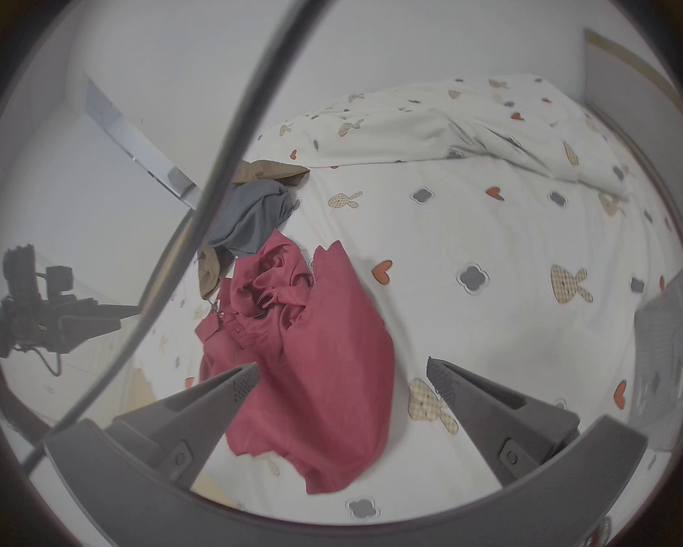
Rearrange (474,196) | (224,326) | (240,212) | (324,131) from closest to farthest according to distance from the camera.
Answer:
1. (474,196)
2. (224,326)
3. (240,212)
4. (324,131)

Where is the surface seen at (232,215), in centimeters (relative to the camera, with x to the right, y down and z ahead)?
(-27.0, -14.2, 41.7)

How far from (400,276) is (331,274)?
111mm

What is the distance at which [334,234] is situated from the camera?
1.268ft

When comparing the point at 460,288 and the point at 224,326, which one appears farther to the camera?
the point at 224,326

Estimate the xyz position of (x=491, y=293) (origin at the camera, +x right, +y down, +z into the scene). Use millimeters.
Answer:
(208, 28, 220)

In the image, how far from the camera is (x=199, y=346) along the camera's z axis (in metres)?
0.40

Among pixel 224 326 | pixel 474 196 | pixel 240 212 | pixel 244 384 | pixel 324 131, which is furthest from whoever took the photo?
pixel 324 131

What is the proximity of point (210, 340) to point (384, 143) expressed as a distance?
625 millimetres

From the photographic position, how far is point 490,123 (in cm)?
27.6

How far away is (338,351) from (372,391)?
59 mm

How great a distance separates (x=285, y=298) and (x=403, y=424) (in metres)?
0.25

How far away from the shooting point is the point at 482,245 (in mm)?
253

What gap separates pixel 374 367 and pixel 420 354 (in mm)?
74

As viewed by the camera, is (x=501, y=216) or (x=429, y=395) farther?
(x=501, y=216)

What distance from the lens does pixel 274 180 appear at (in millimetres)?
521

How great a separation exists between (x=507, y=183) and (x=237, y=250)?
0.66 m

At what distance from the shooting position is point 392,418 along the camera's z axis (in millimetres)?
201

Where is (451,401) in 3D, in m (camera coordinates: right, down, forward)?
(0.051, 0.060, 0.070)

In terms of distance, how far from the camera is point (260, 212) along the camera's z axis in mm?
427

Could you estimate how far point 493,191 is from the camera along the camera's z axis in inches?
11.11

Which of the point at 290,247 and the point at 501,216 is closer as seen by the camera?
the point at 501,216

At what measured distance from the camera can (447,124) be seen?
12.55 inches
